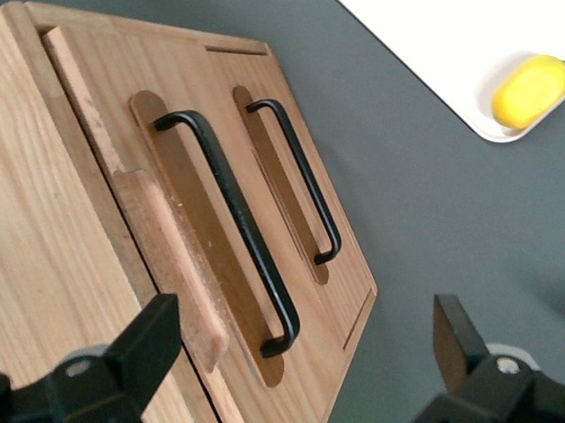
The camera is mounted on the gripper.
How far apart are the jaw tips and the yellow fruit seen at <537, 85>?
13.9 inches
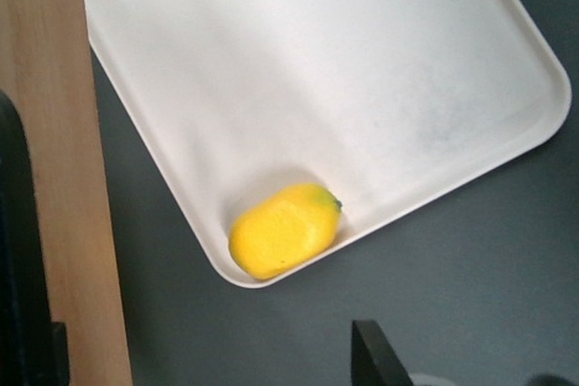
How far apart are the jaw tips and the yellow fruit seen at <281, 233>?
6.3 inches
